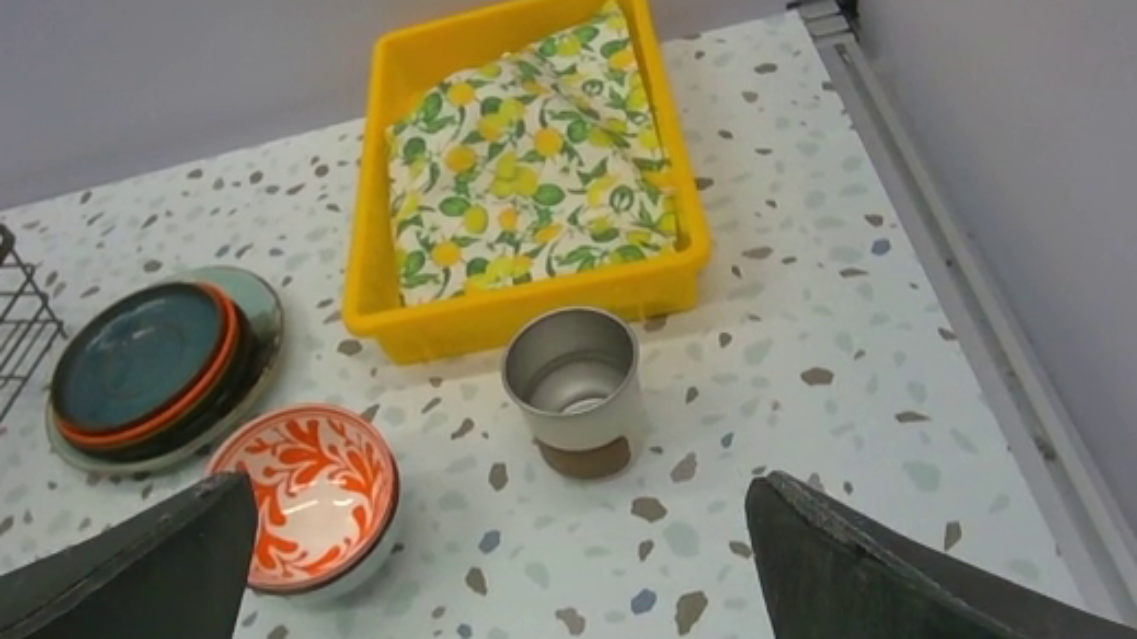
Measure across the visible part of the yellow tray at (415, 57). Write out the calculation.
Real span ≈ 24.4 cm
Opposite edges: (356, 214), (682, 133)
Apparent span = √((682 − 356)² + (214 − 133)²) = 336 px
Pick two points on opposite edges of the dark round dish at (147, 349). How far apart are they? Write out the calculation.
Real span ≈ 14.1 cm
Opposite edges: (55, 413), (219, 304)
Apparent span = √((219 − 55)² + (413 − 304)²) = 197 px
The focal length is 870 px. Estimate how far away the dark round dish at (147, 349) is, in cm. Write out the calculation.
Distance from the camera = focal length × real span ÷ apparent span = 870 × 14.1 ÷ 197 = 62.3 cm
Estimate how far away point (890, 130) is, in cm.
67.5
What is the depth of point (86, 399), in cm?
62.3
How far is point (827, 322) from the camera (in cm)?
55.5
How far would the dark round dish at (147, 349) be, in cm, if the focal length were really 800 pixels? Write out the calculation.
Distance from the camera = focal length × real span ÷ apparent span = 800 × 14.1 ÷ 197 = 57.3 cm
